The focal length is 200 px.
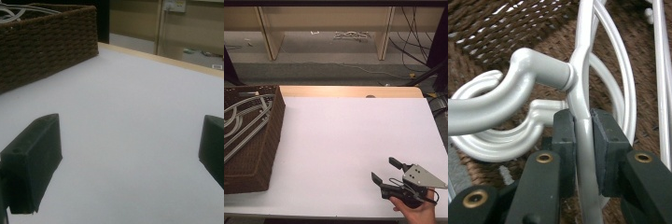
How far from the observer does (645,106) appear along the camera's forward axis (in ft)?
0.712

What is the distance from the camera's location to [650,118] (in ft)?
0.699

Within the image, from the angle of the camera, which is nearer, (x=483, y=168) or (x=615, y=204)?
(x=483, y=168)

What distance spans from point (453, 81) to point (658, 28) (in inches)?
8.16

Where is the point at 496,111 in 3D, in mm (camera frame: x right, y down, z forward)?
(-22, 0, 73)

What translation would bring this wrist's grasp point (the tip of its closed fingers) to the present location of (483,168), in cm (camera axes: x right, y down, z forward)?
(-5.7, 2.5, 0.5)

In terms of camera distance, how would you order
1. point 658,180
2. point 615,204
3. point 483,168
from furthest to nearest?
1. point 615,204
2. point 483,168
3. point 658,180

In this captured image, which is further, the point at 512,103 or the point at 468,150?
the point at 468,150

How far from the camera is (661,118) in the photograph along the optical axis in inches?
7.68

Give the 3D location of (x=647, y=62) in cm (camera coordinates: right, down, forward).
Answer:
(9.9, -5.7, 22.8)

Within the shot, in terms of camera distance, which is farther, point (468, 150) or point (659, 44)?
point (659, 44)

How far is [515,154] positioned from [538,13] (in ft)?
0.648

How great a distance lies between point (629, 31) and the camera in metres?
0.241

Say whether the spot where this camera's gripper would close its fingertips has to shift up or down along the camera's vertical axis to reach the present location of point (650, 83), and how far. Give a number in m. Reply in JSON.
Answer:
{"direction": "up", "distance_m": 0.039}

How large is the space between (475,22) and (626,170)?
21.2cm

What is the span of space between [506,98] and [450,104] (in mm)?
18

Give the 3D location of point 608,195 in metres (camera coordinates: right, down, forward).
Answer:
(0.019, 0.033, 0.079)

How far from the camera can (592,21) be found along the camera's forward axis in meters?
0.117

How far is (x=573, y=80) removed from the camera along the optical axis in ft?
0.309

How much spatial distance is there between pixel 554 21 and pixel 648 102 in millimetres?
155

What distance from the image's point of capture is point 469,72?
0.209 metres

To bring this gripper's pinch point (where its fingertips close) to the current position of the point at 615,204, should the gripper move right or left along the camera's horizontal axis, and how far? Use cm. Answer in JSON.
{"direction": "right", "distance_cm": 4.4}

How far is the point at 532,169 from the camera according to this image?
2.50 inches

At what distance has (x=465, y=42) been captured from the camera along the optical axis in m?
0.218

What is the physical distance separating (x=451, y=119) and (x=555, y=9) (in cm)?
22.9

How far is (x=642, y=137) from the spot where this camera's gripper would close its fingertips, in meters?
0.124

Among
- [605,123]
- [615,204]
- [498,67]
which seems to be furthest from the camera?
[498,67]
